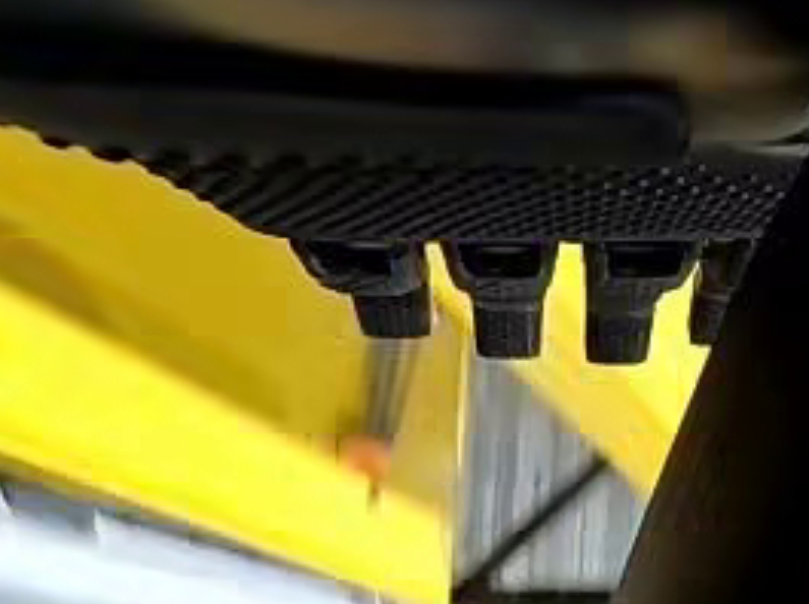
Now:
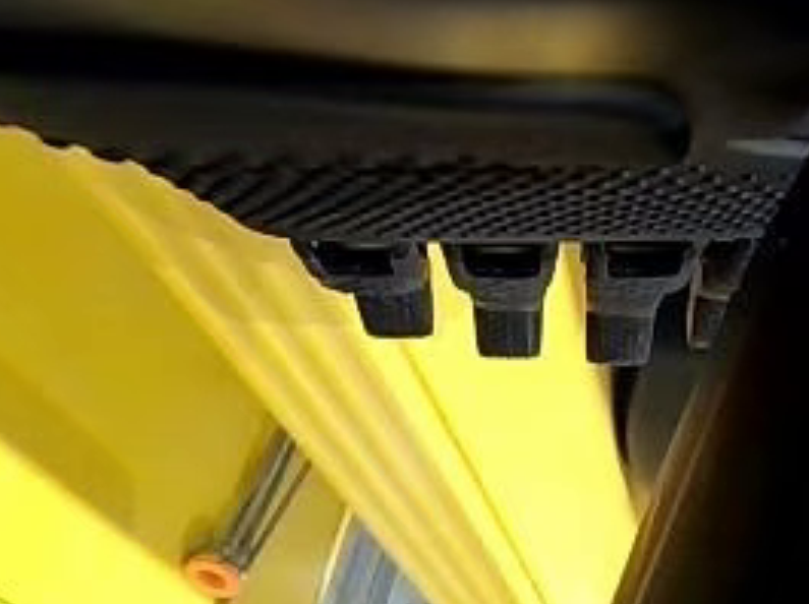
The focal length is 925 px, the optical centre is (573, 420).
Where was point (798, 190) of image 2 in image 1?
on the gripper
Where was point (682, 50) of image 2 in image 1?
on the gripper
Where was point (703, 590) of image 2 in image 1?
on the gripper
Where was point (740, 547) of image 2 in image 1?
on the gripper
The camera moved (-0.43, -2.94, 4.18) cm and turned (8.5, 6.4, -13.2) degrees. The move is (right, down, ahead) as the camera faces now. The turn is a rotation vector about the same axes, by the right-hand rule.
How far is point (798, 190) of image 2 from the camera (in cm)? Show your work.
In image 1: it moves with the camera, so can't triangulate
Depth ~ 5.9 cm
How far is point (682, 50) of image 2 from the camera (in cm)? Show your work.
In image 1: it moves with the camera, so can't triangulate
Depth ~ 5.6 cm
